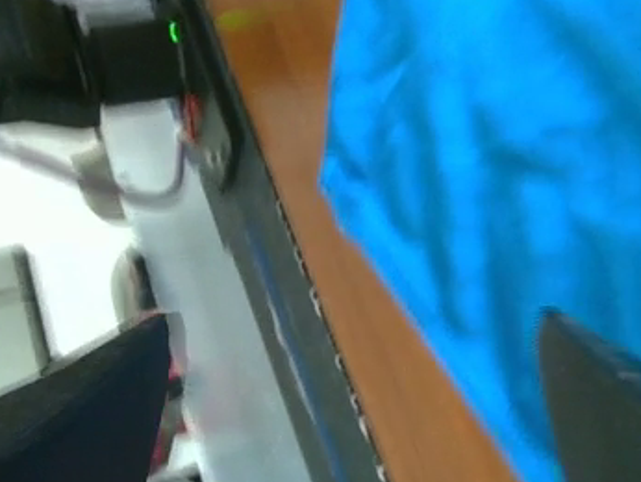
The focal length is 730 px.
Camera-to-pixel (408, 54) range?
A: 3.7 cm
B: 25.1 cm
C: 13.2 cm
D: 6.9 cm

B

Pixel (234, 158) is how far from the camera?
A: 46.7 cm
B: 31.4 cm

A

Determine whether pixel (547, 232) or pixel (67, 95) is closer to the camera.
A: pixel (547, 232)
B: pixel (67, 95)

A

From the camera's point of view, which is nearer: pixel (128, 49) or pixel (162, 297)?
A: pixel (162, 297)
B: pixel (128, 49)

B

